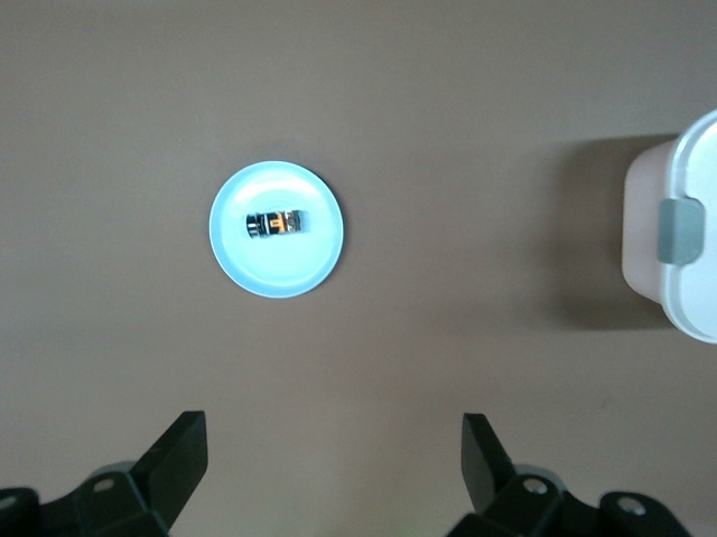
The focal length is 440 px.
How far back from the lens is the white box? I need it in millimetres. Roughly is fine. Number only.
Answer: 423
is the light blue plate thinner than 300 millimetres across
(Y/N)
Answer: Y
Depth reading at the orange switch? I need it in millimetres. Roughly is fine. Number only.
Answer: 566
